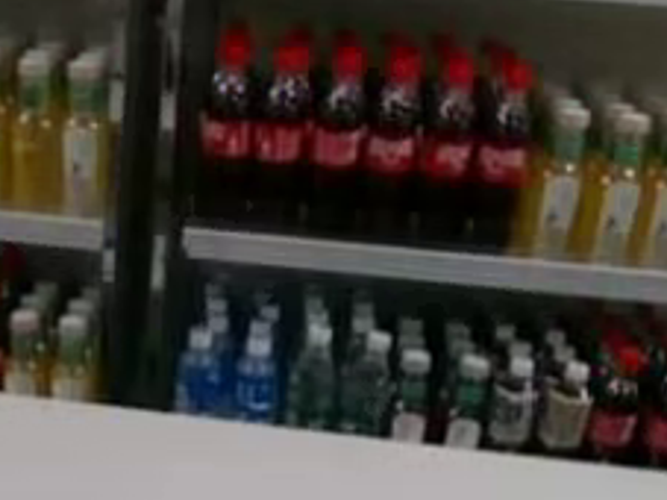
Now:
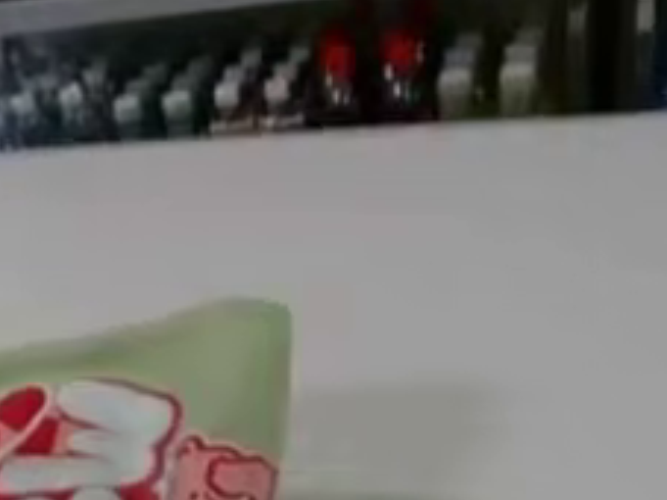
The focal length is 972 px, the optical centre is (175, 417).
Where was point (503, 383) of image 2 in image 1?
out of view
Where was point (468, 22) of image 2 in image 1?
[47, 273]
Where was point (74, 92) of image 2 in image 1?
out of view
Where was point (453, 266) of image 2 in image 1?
out of view
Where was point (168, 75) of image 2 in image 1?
out of view
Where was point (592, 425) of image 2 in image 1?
out of view
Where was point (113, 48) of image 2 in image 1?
out of view
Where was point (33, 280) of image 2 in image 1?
out of view
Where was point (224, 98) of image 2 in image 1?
out of view
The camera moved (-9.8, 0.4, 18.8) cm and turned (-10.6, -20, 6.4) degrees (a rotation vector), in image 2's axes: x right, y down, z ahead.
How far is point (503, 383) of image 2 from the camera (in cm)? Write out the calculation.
Same point in image 1: out of view, so can't triangulate
Depth by eye ≈ 30.9 cm
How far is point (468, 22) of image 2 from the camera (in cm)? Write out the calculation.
Same point in image 1: (47, 273)
Lens distortion: small
Corrected for the turn = (47, 273) rotated by (10.6, 20, -6.4) degrees = (366, 74)
Shift in x = 366 − 468 = -102 px
Pixels from centre = 366 − 175 = 191 px
Depth = (focal length × move right − pixels from centre × move ahead) / shift = (972 × (-9.8) − 191 × 18.8) / (-102) = (-9525.6 − 3590.8) / (-102) = -13116.4 / (-102) = 128.6 cm
